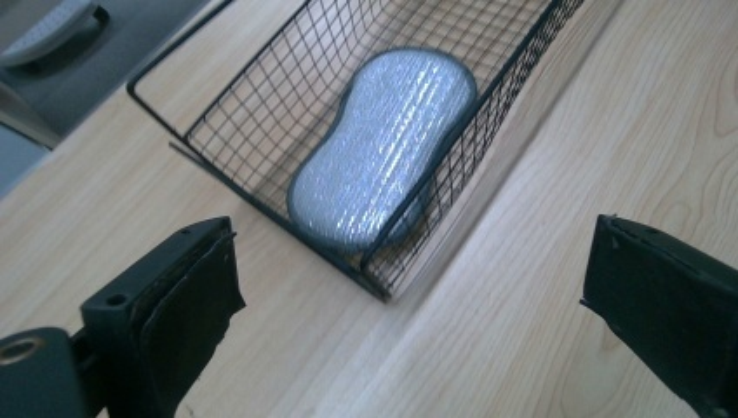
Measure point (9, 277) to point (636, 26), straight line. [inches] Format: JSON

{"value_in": 21.2}

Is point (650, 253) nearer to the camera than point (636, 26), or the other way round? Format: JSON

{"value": "point (650, 253)"}

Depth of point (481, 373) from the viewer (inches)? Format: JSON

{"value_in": 8.3}

